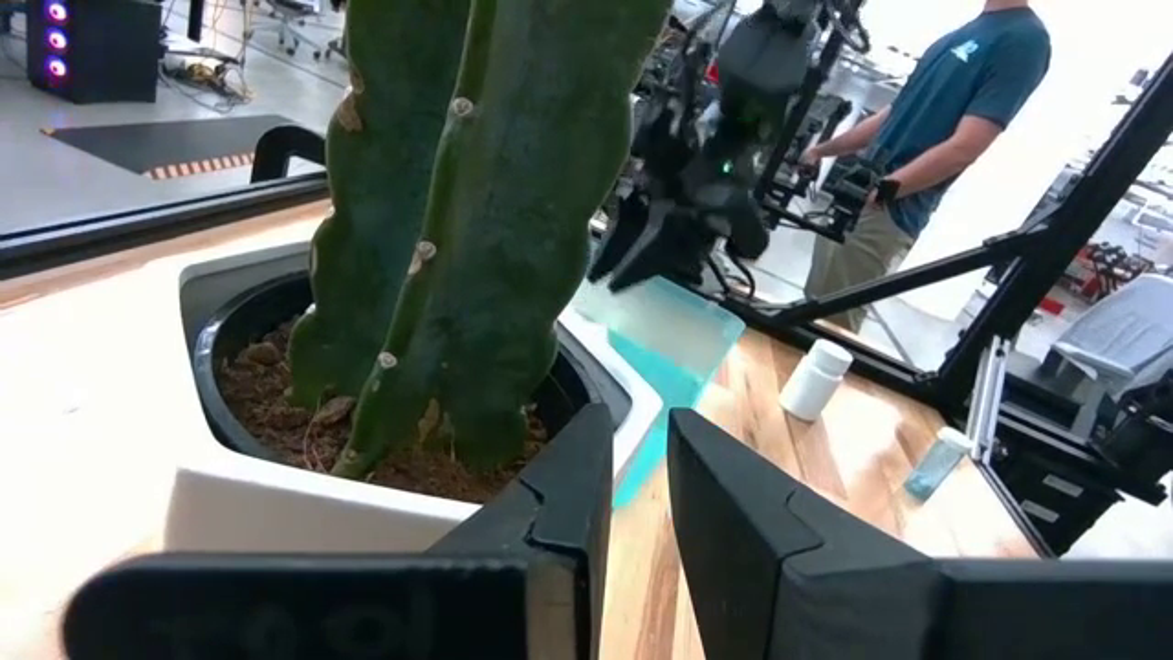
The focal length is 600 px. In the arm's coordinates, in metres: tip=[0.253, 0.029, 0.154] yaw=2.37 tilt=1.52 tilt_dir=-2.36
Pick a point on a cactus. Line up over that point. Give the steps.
Cactus: pixel (532, 153)
Going straight down, the gripper lands: below the picture
Offset right in the picture: about -0.038 m
Offset up in the picture: about 0.048 m
Picture right, in the arm's axes = (cos(yaw), sin(yaw)) = (cos(2.37), sin(2.37)) = (-0.717, 0.697)
Picture up, in the arm's axes = (-sin(yaw), cos(yaw)) = (-0.697, -0.717)
Move = offset right * picture right + offset up * picture up = -0.038 * (-0.717, 0.697) + 0.048 * (-0.697, -0.717) = (-0.006, -0.061) m
Target = tip + move = (0.253, 0.029) + (-0.006, -0.061) = (0.247, -0.032) m
Distance to move = sqrt((-0.006)^2 + (-0.061)^2) = 0.061 m
Lined up to begin with (within 0.02 m)? 0.061 >= 0.02, so no
